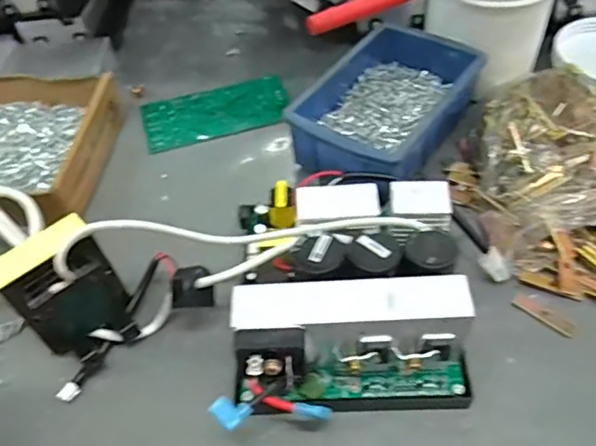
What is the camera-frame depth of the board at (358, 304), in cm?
30.9
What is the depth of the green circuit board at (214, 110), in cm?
46.8
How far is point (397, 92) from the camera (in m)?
0.386
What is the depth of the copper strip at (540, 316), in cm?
32.9
